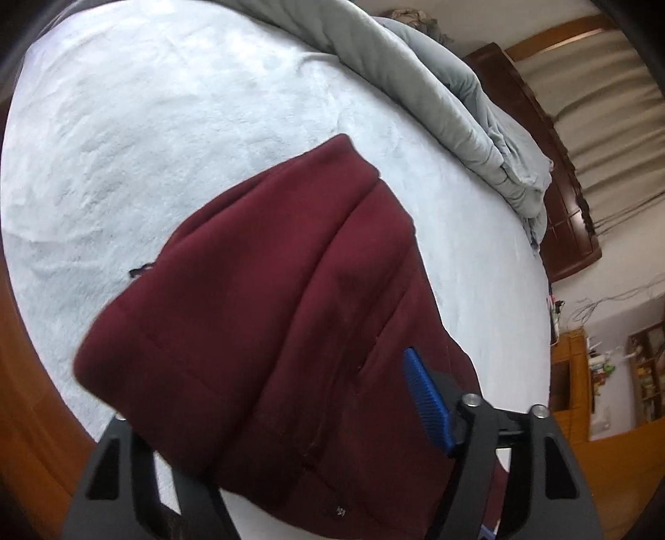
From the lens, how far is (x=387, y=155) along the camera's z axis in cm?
29.6

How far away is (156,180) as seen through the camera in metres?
0.112

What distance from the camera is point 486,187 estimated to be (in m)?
0.732

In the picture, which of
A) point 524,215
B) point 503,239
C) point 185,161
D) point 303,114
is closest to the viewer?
point 185,161

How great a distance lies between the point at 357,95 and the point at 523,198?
3.309 ft

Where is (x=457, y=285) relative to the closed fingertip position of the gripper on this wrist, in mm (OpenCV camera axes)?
(169, -28, 178)

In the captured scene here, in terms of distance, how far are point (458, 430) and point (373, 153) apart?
11.31 inches

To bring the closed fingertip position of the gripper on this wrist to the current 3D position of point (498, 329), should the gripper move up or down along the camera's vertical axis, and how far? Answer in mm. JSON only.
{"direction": "down", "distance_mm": 56}

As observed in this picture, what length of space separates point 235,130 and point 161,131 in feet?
0.183

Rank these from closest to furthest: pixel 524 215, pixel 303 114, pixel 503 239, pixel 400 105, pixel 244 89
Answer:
pixel 244 89
pixel 303 114
pixel 400 105
pixel 503 239
pixel 524 215

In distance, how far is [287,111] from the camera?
0.194m

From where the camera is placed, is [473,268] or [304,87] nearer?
[304,87]

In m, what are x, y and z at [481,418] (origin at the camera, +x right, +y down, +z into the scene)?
(0.048, 0.044, 0.061)

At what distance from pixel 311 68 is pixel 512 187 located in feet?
3.136

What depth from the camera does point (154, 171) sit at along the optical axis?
11.2 cm

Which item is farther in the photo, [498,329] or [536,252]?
[536,252]

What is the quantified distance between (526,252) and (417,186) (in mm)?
997

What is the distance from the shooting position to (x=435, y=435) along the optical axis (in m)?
0.065

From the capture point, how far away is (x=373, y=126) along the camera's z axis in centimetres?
30.2

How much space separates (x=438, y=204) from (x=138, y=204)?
372 millimetres

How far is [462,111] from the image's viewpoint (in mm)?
497

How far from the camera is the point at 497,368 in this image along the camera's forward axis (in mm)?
342

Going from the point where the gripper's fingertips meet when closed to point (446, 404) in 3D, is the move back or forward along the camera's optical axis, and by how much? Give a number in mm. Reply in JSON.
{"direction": "back", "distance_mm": 59}

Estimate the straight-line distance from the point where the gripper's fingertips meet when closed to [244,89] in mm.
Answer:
217

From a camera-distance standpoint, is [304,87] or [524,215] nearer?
[304,87]

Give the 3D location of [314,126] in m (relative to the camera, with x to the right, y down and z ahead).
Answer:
(-0.015, -0.148, 0.213)

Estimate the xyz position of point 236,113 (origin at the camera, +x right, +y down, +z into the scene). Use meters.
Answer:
(-0.073, -0.130, 0.157)
